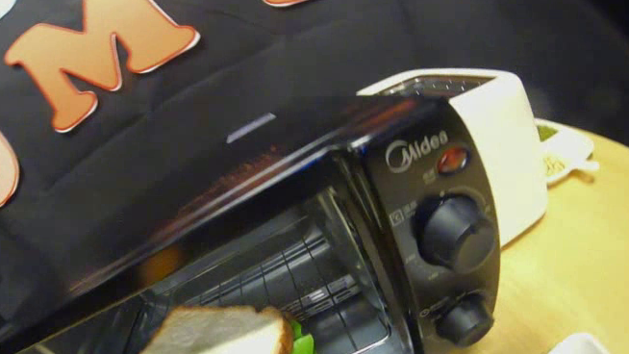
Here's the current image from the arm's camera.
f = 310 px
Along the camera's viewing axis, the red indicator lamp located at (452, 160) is 0.118m out.
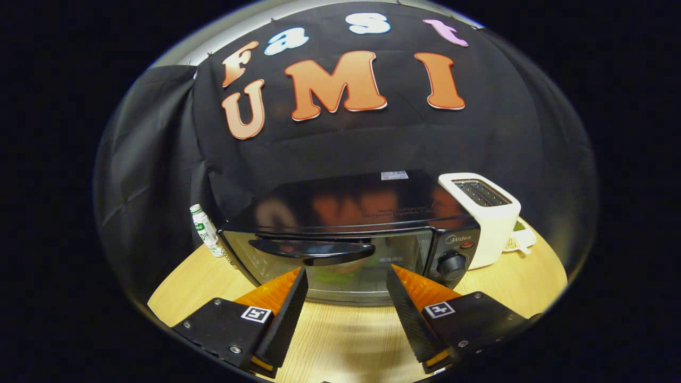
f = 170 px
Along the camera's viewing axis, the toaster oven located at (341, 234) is 0.151m out.
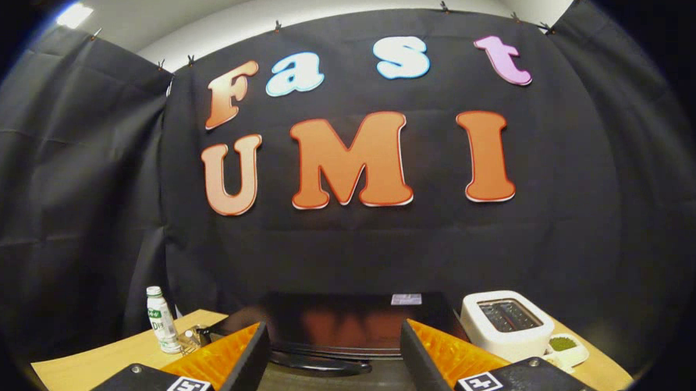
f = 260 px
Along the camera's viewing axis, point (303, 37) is 0.869m out.
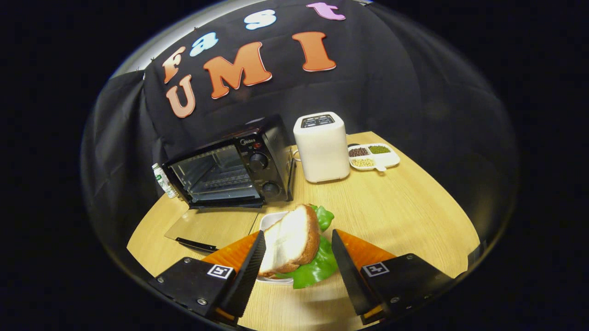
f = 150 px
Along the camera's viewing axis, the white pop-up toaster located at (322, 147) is 0.329m out.
